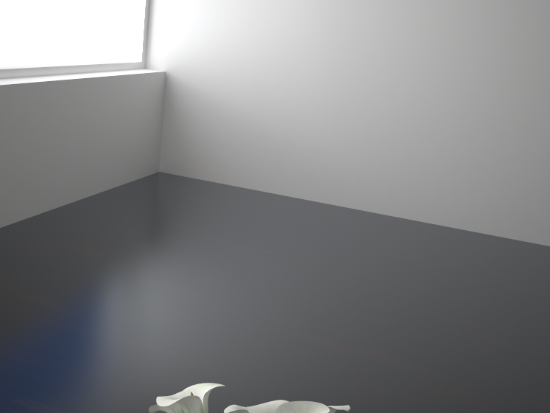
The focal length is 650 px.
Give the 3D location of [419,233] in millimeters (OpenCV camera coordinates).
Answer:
(1016, 184, 4632)

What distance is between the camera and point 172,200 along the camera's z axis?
16.0ft

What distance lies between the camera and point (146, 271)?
3598 mm

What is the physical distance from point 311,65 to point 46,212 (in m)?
2.18

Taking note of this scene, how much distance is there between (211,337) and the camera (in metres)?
2.97

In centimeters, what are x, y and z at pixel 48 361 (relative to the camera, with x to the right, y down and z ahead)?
(-88, 59, 268)

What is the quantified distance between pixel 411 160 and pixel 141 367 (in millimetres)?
2791

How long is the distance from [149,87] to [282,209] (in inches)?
58.4

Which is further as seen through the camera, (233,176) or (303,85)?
(233,176)

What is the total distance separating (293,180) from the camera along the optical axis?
5.20 m

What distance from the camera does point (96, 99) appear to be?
460 cm

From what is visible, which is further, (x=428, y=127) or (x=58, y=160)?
(x=428, y=127)

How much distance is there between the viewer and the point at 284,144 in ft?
16.9

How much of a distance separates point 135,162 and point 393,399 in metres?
3.25

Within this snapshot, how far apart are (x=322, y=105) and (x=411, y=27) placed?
91cm

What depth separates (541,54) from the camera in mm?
4308

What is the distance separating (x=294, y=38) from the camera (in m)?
4.92

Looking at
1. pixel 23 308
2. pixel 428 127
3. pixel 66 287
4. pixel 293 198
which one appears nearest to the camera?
pixel 23 308

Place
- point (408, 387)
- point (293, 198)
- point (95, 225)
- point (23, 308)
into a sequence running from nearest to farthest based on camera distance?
point (408, 387) < point (23, 308) < point (95, 225) < point (293, 198)

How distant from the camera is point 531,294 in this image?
3.75m

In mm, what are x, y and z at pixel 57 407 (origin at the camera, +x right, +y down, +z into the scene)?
(-754, 683, 2411)

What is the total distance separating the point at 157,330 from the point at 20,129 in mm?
1746

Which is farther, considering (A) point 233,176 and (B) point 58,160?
(A) point 233,176
